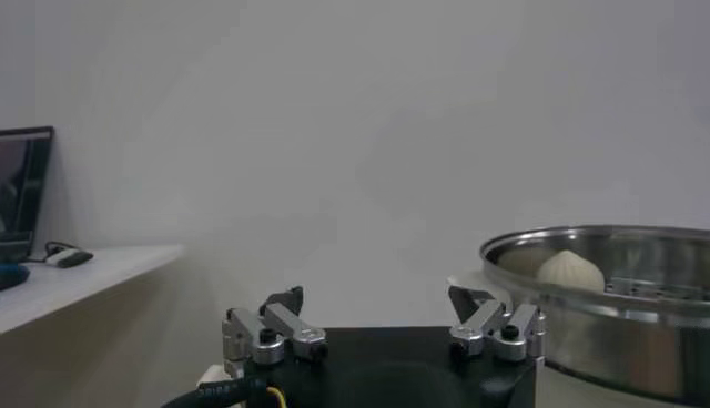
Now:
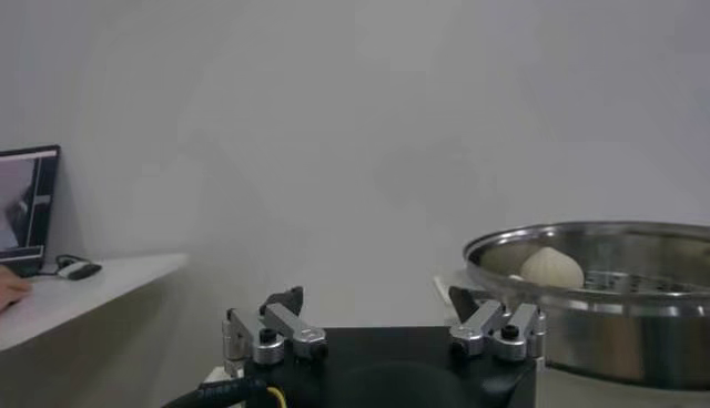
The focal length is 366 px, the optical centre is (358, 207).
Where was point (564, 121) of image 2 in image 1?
[584, 119]
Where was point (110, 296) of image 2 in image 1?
[101, 286]
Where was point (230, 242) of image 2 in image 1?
[230, 234]
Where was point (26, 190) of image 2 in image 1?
[15, 173]
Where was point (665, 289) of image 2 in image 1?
[694, 299]
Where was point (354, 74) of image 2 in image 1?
[367, 62]
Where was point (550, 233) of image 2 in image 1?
[572, 236]
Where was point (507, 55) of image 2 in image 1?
[528, 48]
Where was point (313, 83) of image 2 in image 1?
[323, 70]
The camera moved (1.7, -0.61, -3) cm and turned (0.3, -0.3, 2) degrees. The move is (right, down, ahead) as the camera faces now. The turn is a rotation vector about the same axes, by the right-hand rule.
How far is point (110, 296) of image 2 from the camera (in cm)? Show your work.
Same point in image 1: (101, 286)
Lens distortion: small
Corrected for the turn = (101, 286) rotated by (-0.3, 0.3, -2) degrees = (106, 297)
Disparity in x = 106 - 110 = -4 px, too small to triangulate
Depth ≈ 48.4 cm
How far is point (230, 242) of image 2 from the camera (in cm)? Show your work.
Same point in image 1: (230, 234)
Lens distortion: small
Corrected for the turn = (230, 234) rotated by (-0.3, 0.3, -2) degrees = (233, 240)
Disparity in x = 233 - 230 = 3 px, too small to triangulate
Depth ≈ 69.1 cm
